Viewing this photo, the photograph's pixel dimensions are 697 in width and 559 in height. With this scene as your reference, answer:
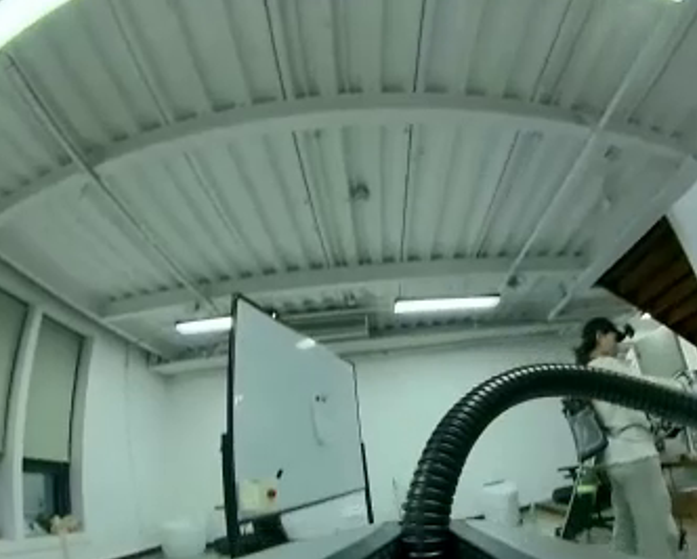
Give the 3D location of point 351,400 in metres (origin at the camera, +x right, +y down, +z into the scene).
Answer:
(0.003, 0.802, 2.032)

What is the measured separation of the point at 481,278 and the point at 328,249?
1.633m

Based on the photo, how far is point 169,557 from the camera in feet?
8.621

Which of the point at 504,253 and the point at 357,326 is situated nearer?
the point at 504,253

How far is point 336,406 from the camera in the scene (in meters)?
1.812

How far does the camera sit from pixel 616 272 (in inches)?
118.76

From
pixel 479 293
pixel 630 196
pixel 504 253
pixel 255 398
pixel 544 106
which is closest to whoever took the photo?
pixel 255 398

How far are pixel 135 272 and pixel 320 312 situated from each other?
202.9cm

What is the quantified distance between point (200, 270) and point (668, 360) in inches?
248.59

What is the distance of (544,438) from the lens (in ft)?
11.117

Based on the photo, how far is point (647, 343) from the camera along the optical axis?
3642 mm

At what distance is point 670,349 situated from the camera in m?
3.207

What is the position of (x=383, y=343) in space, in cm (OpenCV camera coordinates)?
(44.1, 82.4, 407.5)

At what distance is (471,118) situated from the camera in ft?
5.649

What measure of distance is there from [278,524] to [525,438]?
3.345 metres

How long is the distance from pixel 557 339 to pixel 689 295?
2031mm

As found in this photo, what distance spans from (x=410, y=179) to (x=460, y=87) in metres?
0.769

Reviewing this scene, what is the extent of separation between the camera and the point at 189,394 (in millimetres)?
4241

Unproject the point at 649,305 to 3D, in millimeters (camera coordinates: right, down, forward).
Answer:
(3618, 80, 2841)

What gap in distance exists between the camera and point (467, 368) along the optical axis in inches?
160.62

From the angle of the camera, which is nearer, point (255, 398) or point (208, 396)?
point (255, 398)

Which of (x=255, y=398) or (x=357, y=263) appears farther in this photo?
(x=357, y=263)

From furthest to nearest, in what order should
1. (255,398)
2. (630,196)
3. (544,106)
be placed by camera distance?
(630,196), (544,106), (255,398)
